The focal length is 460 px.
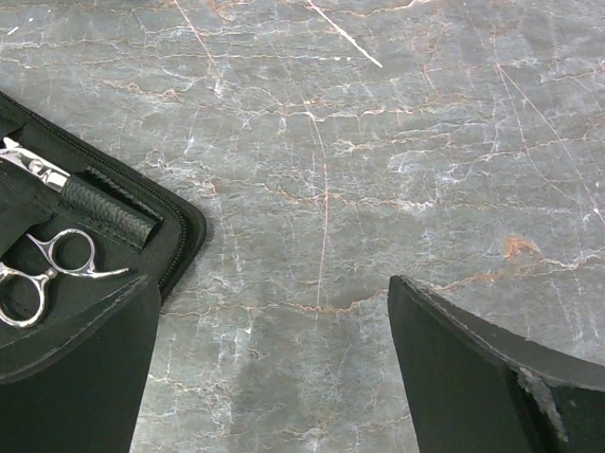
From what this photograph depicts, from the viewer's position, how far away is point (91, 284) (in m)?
0.22

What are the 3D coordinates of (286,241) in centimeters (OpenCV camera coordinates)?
(-0.9, 0.8, 24.5)

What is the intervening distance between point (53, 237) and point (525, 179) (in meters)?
0.26

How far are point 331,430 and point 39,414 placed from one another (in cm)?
16.8

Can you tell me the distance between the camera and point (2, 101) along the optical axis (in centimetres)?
24.6

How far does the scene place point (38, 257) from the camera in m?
0.22

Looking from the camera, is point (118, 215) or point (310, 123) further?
point (310, 123)

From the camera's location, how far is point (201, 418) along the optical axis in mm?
212

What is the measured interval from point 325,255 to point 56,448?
17.8 centimetres

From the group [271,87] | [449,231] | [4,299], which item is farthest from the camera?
[271,87]

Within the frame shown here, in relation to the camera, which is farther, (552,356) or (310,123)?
(310,123)

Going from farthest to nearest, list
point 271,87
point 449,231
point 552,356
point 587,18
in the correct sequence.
1. point 587,18
2. point 271,87
3. point 449,231
4. point 552,356

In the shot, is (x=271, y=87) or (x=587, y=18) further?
(x=587, y=18)

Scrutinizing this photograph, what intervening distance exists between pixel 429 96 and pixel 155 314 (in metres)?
0.22

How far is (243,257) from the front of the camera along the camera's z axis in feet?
0.79

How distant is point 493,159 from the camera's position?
0.27 meters

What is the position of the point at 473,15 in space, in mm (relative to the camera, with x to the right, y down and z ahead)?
(112, -139, 308)

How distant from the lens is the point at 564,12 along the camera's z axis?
31.4 centimetres

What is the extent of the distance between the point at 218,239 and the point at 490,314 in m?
0.15

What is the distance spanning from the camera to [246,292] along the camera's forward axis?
9.23 inches

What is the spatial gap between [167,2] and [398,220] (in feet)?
0.67

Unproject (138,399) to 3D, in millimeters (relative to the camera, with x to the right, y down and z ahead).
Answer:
(-46, 48, 123)

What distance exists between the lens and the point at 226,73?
10.96 inches
